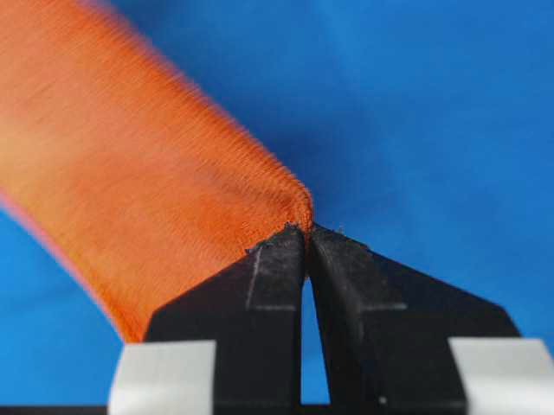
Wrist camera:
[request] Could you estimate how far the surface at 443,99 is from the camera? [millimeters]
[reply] 320
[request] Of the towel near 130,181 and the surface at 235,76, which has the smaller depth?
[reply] towel near 130,181
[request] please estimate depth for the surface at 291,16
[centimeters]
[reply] 33.3
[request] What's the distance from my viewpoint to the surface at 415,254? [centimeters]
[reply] 29.9
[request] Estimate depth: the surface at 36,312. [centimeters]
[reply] 28.7
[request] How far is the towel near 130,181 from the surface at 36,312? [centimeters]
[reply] 8.9
